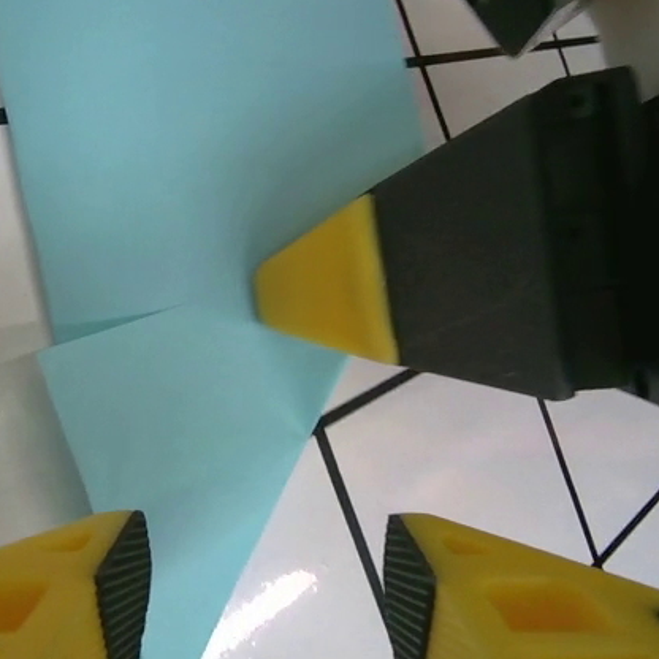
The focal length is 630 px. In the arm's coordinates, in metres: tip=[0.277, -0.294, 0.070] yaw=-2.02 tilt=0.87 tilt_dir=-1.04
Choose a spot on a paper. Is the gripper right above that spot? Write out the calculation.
Paper: at (184, 119)
Spot straight below the gripper: (118, 512)
Offset right in the picture ≈ 0.012 m
Offset up in the picture ≈ 0.101 m
Picture right, in the arm's axes = (cos(yaw), sin(yaw)) = (cos(-2.02), sin(-2.02)) = (-0.434, -0.901)
Picture up, in the arm's axes = (-sin(yaw), cos(yaw)) = (0.901, -0.434)
Move = offset right · picture right + offset up · picture up = 0.012 · (-0.434, -0.901) + 0.101 · (0.901, -0.434) = (0.086, -0.055) m
Goal = tip + move = (0.277, -0.294) + (0.086, -0.055) = (0.363, -0.349) m
Length of the move = √(0.086² + (-0.055)²) = 0.102 m
Lined up (within 0.02 m)? 0.102 ≥ 0.02, so no
